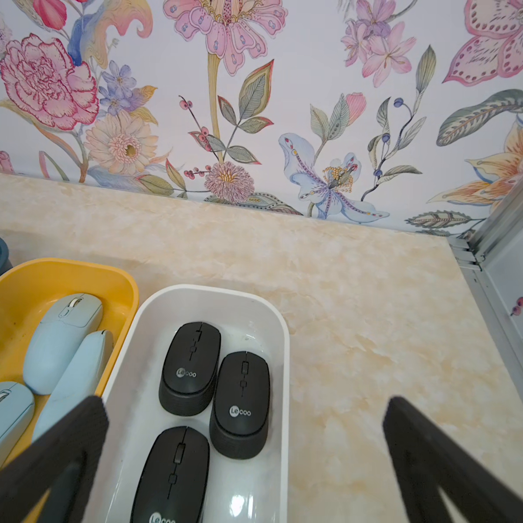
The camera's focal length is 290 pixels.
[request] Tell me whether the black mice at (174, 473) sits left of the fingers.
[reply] yes
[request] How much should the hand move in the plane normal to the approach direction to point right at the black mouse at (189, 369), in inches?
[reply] left 2.4 inches, down 6.1 inches
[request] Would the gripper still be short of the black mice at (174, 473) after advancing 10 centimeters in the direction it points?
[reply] no
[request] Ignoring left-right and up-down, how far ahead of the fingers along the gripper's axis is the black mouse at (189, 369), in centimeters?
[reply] 16.4 centimeters
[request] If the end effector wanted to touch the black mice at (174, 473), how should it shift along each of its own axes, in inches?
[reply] left 2.5 inches, down 7.4 inches, forward 3.4 inches
